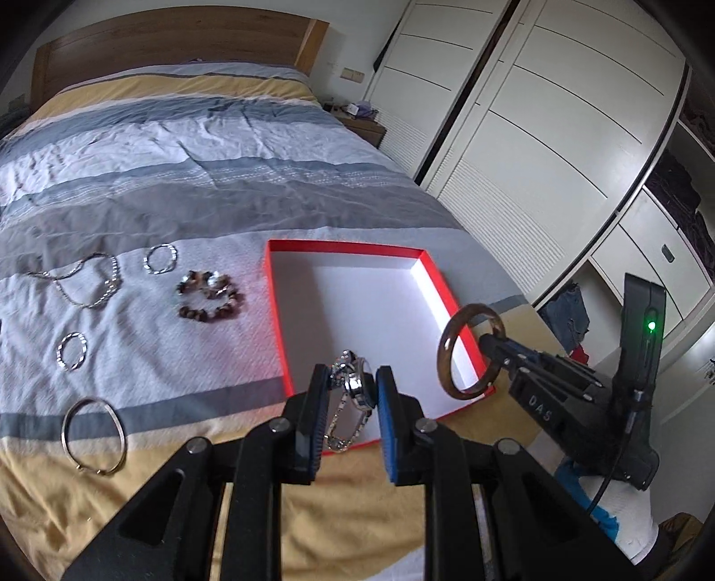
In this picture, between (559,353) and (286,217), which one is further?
(559,353)

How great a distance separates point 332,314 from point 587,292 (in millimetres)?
1555

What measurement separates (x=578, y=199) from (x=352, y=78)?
5.286 feet

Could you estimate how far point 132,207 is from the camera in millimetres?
275

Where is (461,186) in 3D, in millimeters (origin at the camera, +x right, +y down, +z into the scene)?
(533, -565, 1200)

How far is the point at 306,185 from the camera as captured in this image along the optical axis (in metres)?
0.445

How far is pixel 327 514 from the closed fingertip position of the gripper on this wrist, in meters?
0.132

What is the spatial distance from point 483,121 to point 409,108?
1.729ft

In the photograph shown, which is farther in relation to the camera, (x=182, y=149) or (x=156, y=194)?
(x=182, y=149)

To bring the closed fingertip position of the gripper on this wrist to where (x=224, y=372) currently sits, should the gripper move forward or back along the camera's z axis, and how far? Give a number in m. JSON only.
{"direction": "forward", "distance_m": 0.075}

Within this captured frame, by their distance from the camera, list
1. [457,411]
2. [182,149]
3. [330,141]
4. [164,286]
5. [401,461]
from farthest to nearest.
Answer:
[330,141], [182,149], [457,411], [164,286], [401,461]

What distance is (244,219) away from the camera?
328 mm

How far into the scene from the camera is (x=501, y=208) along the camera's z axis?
41.26 inches

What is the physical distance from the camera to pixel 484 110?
968mm

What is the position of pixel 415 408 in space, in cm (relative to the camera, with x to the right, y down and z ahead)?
(2.2, 3.8, 9.0)

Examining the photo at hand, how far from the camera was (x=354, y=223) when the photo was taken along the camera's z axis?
1.328 ft

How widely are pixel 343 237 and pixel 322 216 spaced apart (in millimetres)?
48

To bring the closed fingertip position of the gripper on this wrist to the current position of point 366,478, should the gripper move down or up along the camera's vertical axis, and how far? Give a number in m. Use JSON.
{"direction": "down", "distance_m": 0.109}

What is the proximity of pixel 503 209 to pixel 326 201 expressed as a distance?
3.181ft

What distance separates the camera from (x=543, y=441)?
10.27 inches

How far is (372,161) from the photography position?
652mm

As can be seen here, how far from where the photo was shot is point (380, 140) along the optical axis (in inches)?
61.29

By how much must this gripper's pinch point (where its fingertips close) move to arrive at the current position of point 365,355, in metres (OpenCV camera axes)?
(0.012, 0.019, 0.139)

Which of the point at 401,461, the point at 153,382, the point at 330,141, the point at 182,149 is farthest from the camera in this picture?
the point at 330,141

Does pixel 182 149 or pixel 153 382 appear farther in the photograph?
pixel 182 149

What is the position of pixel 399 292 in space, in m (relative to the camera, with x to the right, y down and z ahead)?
(0.057, -0.011, 0.341)

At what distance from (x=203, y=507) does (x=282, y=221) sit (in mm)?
347
